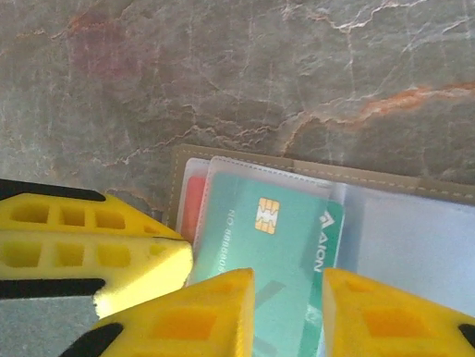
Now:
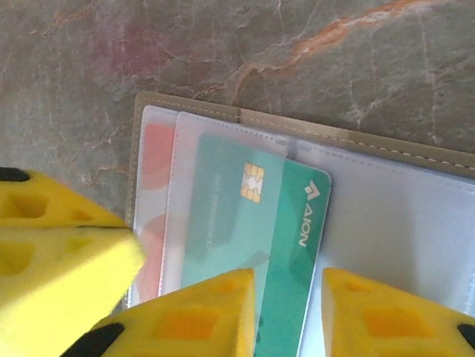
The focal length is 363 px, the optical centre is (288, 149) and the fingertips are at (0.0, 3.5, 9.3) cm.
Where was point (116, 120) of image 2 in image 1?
[138, 142]
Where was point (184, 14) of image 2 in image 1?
[237, 49]
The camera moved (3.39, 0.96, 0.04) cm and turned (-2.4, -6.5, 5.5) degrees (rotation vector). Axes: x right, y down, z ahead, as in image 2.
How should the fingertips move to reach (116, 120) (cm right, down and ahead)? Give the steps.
Match in image 1: (138, 142)
Lens distortion: small
Without the rotation = (138, 142) rotated by (2.4, 6.5, -5.5) degrees = (183, 139)
Shift in x = 183 - 116 = 67 px
Pixels from centre = 183 - 288 = -105 px
Depth = (focal length · move right - pixels from centre · move ahead) / shift = (363 · 3.39 - (-105) · 0.04) / 67 = (1230.57 - (-4.2)) / 67 = 1234.77 / 67 = 18.4 cm
Right of the camera = (x - centre x) · depth / focal length = (116 - 288) · 18.4 / 363 = -8.7 cm
Down from the camera = (y - centre y) · depth / focal length = (120 - 149) · 18.4 / 363 = -1.5 cm
From the fingertips = (right, down, depth) - fingertips = (-8.7, -1.5, 18.4) - (0.0, 3.5, 9.3) = (-8.7, -5.0, 9.1) cm
Between the fingers? no
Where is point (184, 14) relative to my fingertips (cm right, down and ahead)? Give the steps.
Match in image 1: (237, 49)
Lens distortion: small
Without the rotation = (237, 49) rotated by (2.4, 6.5, -5.5) degrees = (268, 37)
Shift in x = 268 - 184 = 84 px
Pixels from centre = 268 - 288 = -20 px
Depth = (focal length · move right - pixels from centre · move ahead) / shift = (363 · 3.39 - (-20) · 0.04) / 84 = (1230.57 - (-0.8)) / 84 = 1231.37 / 84 = 14.7 cm
Right of the camera = (x - centre x) · depth / focal length = (184 - 288) · 14.7 / 363 = -4.2 cm
Down from the camera = (y - centre y) · depth / focal length = (14 - 149) · 14.7 / 363 = -5.5 cm
From the fingertips = (right, down, depth) - fingertips = (-4.2, -5.5, 14.7) - (0.0, 3.5, 9.3) = (-4.2, -9.0, 5.4) cm
Between the fingers? no
